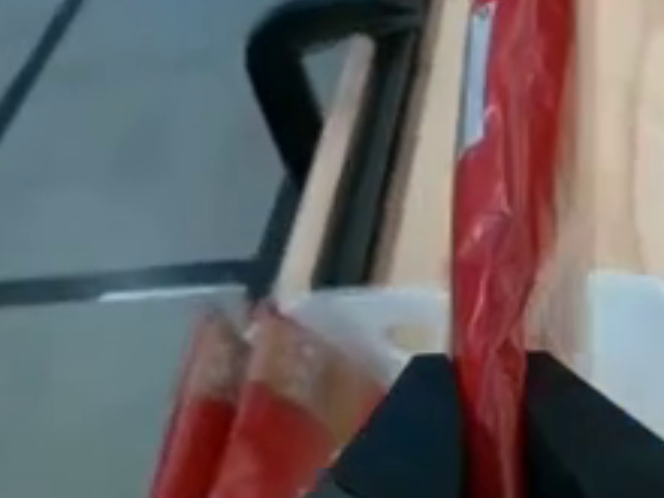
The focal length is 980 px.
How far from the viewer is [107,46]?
2.425 m

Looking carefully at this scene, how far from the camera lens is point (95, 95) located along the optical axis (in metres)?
2.263

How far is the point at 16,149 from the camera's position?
2.191 meters

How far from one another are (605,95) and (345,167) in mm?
136

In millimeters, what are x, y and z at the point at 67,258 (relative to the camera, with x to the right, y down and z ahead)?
(-486, 16, 1847)

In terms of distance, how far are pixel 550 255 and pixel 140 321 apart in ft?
5.250

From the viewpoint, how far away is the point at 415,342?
0.321m

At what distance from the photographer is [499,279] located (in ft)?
0.321

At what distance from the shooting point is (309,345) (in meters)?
0.296

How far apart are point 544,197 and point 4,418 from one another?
62.88 inches

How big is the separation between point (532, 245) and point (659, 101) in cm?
39.9

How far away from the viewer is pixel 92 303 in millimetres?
1731

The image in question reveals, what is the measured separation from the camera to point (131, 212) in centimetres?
188.9

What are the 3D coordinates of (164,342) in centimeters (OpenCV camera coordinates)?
(-26.9, 15.1, 161.2)

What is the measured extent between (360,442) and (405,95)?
0.449m

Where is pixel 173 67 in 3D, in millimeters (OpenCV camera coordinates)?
(-359, -416, 2259)

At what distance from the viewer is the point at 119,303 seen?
67.37 inches
